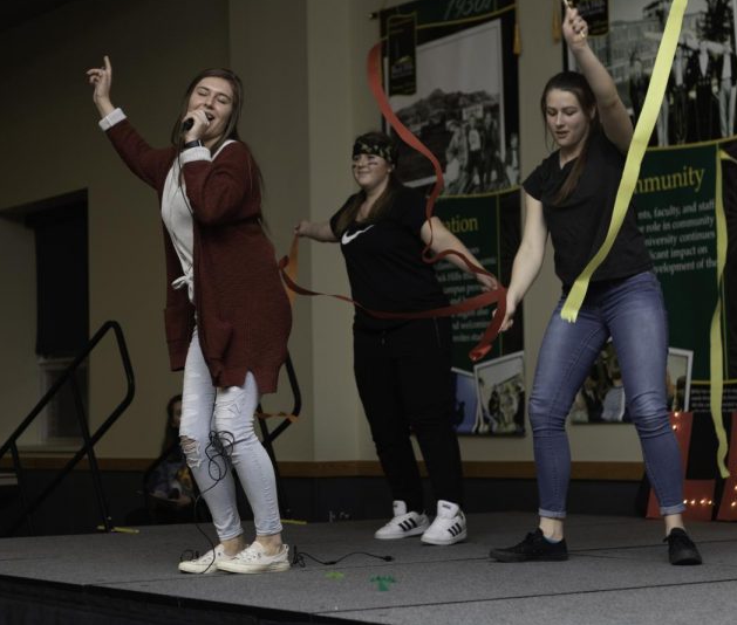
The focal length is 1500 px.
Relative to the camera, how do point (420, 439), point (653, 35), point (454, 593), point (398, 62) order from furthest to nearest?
point (398, 62)
point (653, 35)
point (420, 439)
point (454, 593)

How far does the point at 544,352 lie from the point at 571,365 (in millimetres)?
90

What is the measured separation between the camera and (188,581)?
407 cm

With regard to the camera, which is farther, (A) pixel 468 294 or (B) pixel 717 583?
(A) pixel 468 294

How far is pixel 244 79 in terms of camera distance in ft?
27.4

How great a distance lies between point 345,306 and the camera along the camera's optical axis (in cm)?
791

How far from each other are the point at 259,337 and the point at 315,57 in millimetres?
4159

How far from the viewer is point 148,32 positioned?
9905 mm

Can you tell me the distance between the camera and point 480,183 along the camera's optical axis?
23.8 ft

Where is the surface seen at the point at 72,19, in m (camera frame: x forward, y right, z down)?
(10.72, -2.11, -2.09)

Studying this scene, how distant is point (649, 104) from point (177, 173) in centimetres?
127

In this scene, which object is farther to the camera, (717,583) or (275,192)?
(275,192)

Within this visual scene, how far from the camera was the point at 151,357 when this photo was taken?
9.74 metres

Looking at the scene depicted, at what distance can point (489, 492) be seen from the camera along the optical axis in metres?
7.16

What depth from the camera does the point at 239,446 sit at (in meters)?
3.99

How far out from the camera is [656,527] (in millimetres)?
5660

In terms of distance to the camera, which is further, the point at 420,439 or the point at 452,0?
the point at 452,0

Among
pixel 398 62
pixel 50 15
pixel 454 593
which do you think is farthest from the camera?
pixel 50 15

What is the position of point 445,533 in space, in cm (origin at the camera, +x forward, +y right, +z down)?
(494, 25, 72)

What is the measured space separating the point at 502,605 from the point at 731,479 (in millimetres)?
2762

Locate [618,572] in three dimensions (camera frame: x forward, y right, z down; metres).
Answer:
(4.01, 0.67, 0.70)

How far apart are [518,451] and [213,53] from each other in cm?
355

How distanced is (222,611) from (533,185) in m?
1.58
